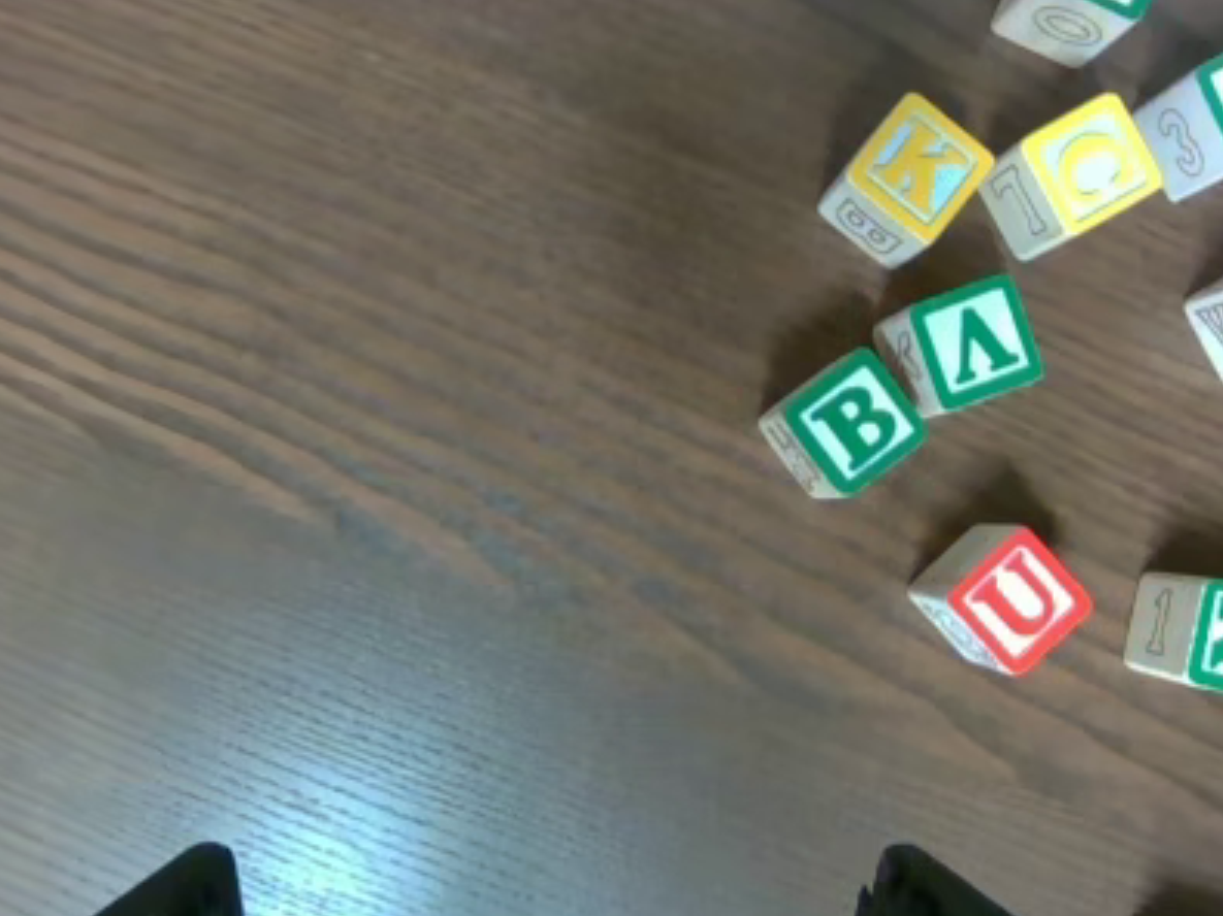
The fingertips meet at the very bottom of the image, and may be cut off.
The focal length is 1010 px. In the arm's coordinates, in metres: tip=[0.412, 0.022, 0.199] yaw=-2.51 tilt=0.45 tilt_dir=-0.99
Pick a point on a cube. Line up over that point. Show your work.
Cube: at (1004, 598)
Where the gripper would land: (524, 657)
Error right in the image ≈ 0.129 m
Error up in the image ≈ 0.019 m
Image right, in the arm's axes = (cos(yaw), sin(yaw)) = (cos(-2.51), sin(-2.51)) = (-0.807, -0.590)
Image up, in the arm's axes = (-sin(yaw), cos(yaw)) = (0.590, -0.807)
Move = error right * image right + error up * image up = 0.129 * (-0.807, -0.590) + 0.019 * (0.590, -0.807) = (-0.093, -0.091) m
Goal = tip + move = (0.412, 0.022) + (-0.093, -0.091) = (0.319, -0.069) m
Distance to move = sqrt((-0.093)^2 + (-0.091)^2) = 0.130 m
Lined up before the move (within 0.02 m)? 0.130 >= 0.02, so no
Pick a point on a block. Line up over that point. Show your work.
Block: at (921, 165)
Where the gripper would land: (524, 657)
Error right in the image ≈ 0.104 m
Error up in the image ≈ 0.136 m
Image right, in the arm's axes = (cos(yaw), sin(yaw)) = (cos(-2.51), sin(-2.51)) = (-0.807, -0.590)
Image up, in the arm's axes = (-sin(yaw), cos(yaw)) = (0.590, -0.807)
Move = error right * image right + error up * image up = 0.104 * (-0.807, -0.590) + 0.136 * (0.590, -0.807) = (-0.004, -0.171) m
Goal = tip + move = (0.412, 0.022) + (-0.004, -0.171) = (0.408, -0.149) m
Distance to move = sqrt((-0.004)^2 + (-0.171)^2) = 0.171 m
Lined up before the move (within 0.02 m)? 0.171 >= 0.02, so no
